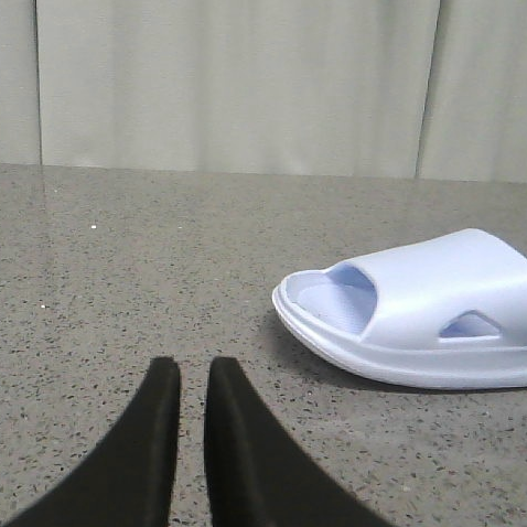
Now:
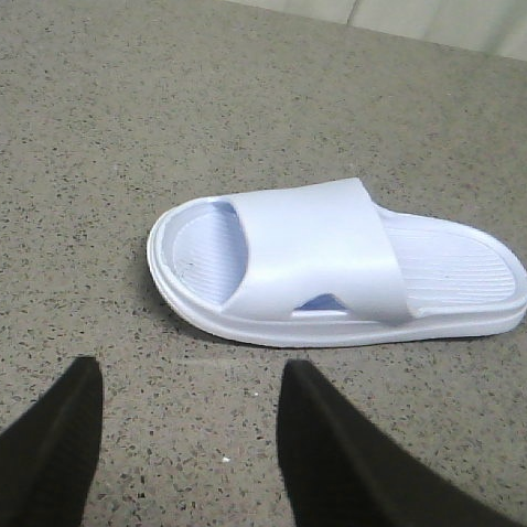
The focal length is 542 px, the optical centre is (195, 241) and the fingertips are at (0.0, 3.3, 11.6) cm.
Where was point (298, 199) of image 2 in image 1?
[420, 249]
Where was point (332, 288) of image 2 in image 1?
[477, 301]
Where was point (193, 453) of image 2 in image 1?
[366, 482]
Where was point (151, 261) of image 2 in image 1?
[278, 305]
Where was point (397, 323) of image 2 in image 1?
out of view
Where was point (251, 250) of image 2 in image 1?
[379, 289]
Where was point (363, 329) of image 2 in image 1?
[524, 360]
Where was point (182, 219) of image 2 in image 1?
[301, 282]
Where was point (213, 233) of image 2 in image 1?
[334, 295]
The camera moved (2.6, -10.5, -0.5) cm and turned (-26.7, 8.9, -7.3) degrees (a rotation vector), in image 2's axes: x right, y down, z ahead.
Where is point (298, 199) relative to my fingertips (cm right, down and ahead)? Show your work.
In image 1: (420, 249)
Lens distortion: small
Corrected for the turn = (420, 249) rotated by (26.7, -8.9, 7.3) degrees = (355, 12)
Disparity in y = 12 − 199 = -187 px
Pixels from centre = 12 − 241 = -229 px
Depth = (focal length × move down − pixels from centre × move ahead) ÷ disparity = (542 × (-10.5) − (-229) × (-0.5)) ÷ (-187) = (-5691 − 114.5) ÷ (-187) = -5805.5 ÷ (-187) = 31.0 cm
Right of the camera = (x − centre x) × depth ÷ focal length = (298 − 195) × 31.0 ÷ 542 = 5.9 cm
Down from the camera = (y − centre y) × depth ÷ focal length = (199 − 241) × 31.0 ÷ 542 = -2.4 cm
Offset = (right, down, depth) − fingertips = (5.9, -2.4, 31.0) − (0.0, 3.3, 11.6) = (5.9, -5.7, 19.4) cm
Between the fingers? no
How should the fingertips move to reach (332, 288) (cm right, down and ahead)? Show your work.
In image 1: (477, 301)
Lens distortion: small
Corrected for the turn = (477, 301) rotated by (26.7, -8.9, 7.3) degrees = (393, 75)
Disparity in y = 75 − 288 = -213 px
Pixels from centre = 75 − 241 = -166 px
Depth = (focal length × move down − pixels from centre × move ahead) ÷ disparity = (542 × (-10.5) − (-166) × (-0.5)) ÷ (-213) = (-5691 − 83) ÷ (-213) = -5774 ÷ (-213) = 27.1 cm
Right of the camera = (x − centre x) × depth ÷ focal length = (332 − 195) × 27.1 ÷ 542 = 6.9 cm
Down from the camera = (y − centre y) × depth ÷ focal length = (288 − 241) × 27.1 ÷ 542 = 2.4 cm
Offset = (right, down, depth) − fingertips = (6.9, 2.4, 27.1) − (0.0, 3.3, 11.6) = (6.9, -0.9, 15.5) cm
Between the fingers? no
